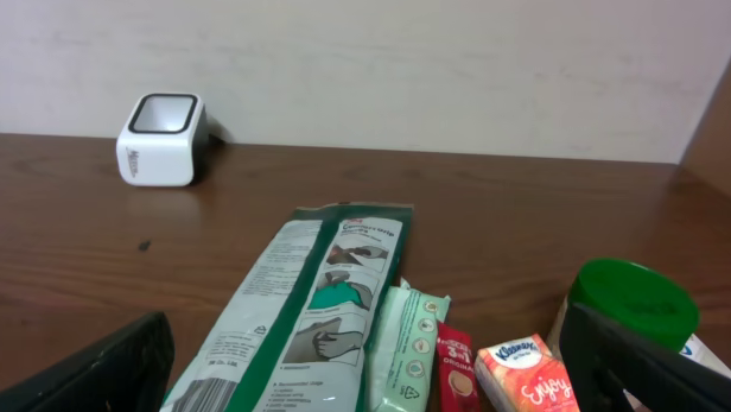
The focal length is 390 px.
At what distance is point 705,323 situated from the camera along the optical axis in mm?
340

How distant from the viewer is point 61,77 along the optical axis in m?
0.554

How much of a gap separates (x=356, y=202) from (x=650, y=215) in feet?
1.244

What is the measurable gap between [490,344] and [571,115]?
0.449 meters

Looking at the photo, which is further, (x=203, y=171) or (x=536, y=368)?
(x=203, y=171)

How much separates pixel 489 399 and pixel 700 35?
2.013 feet

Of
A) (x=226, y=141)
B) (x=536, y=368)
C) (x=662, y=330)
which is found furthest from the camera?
(x=226, y=141)

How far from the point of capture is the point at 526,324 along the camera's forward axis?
1.066 ft

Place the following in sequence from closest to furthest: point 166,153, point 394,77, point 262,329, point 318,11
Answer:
point 262,329 → point 166,153 → point 318,11 → point 394,77

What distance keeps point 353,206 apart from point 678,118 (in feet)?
1.836

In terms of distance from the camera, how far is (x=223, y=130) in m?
0.602

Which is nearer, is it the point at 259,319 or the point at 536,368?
the point at 536,368

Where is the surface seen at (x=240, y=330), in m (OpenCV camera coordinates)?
(-0.091, 0.091, 0.279)

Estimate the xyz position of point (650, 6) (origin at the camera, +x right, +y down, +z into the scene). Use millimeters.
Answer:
(392, -274, 527)

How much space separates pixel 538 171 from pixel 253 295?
467 mm

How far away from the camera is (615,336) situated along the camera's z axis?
7.7 centimetres

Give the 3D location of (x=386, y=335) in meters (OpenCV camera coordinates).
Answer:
(0.015, 0.094, 0.280)

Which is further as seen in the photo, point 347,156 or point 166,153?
point 347,156

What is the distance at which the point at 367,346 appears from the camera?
0.824 feet

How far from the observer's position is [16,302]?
310 millimetres

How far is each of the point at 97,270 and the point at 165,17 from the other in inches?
14.22

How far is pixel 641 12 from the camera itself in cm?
53.0

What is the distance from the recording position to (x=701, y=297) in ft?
1.208
